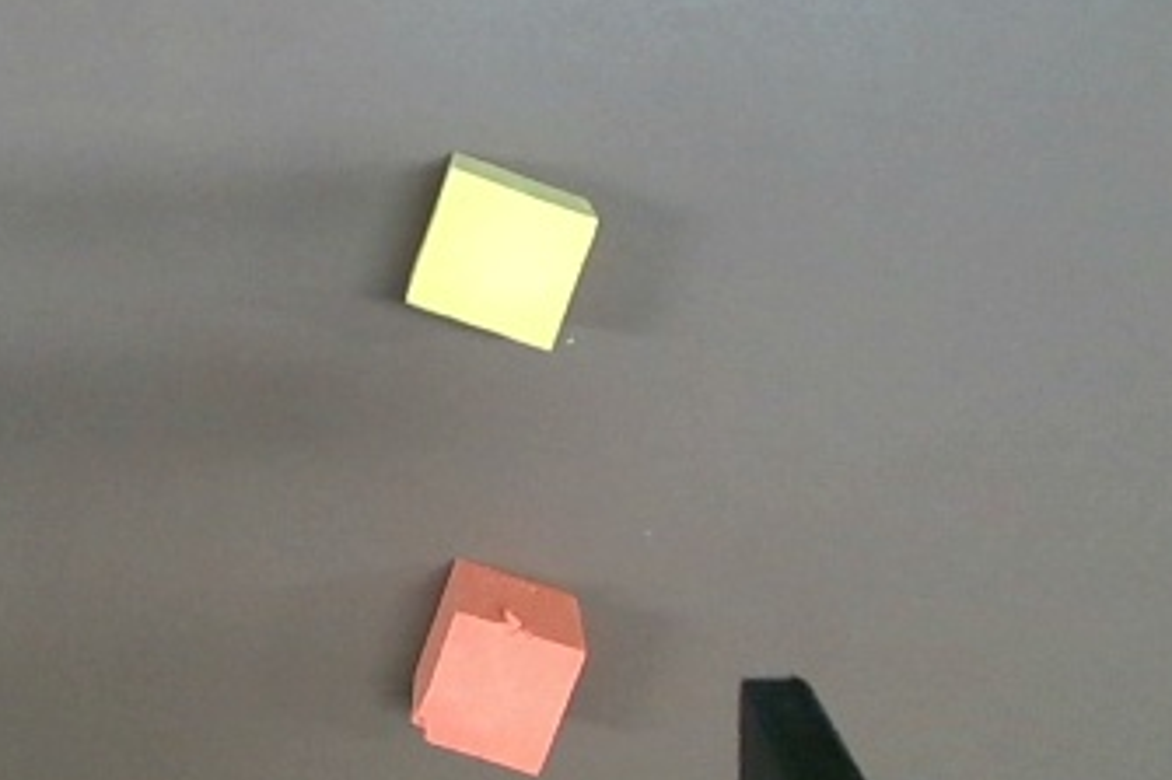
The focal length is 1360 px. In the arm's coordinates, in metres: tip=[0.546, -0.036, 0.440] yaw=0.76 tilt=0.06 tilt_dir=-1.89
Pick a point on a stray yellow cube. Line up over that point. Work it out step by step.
Stray yellow cube: pixel (509, 239)
Going straight down, the gripper lands at: (446, 221)
Error right in the image ≈ 0.025 m
Error up in the image ≈ -0.007 m
Image right, in the arm's axes = (cos(yaw), sin(yaw)) = (cos(0.76), sin(0.76)) = (0.725, 0.689)
Image up, in the arm's axes = (-sin(yaw), cos(yaw)) = (-0.689, 0.725)
Move = error right · image right + error up · image up = 0.025 · (0.725, 0.689) + (-0.007) · (-0.689, 0.725) = (0.023, 0.012) m
New position = tip + move = (0.546, -0.036) + (0.023, 0.012) = (0.569, -0.024) m
Length of the move = √(0.023² + 0.012²) = 0.026 m
Lined up to begin with (within 0.02 m)? 0.026 ≥ 0.02, so no
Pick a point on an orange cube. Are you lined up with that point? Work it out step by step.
Orange cube: pixel (502, 666)
Going straight down, the gripper lands at: (446, 221)
Error right in the image ≈ 0.022 m
Error up in the image ≈ -0.190 m
Image right, in the arm's axes = (cos(yaw), sin(yaw)) = (cos(0.76), sin(0.76)) = (0.725, 0.689)
Image up, in the arm's axes = (-sin(yaw), cos(yaw)) = (-0.689, 0.725)
Move = error right · image right + error up · image up = 0.022 · (0.725, 0.689) + (-0.190) · (-0.689, 0.725) = (0.147, -0.123) m
New position = tip + move = (0.546, -0.036) + (0.147, -0.123) = (0.693, -0.159) m
Length of the move = √(0.147² + (-0.123)²) = 0.192 m
Lined up (within 0.02 m)? 0.192 ≥ 0.02, so no
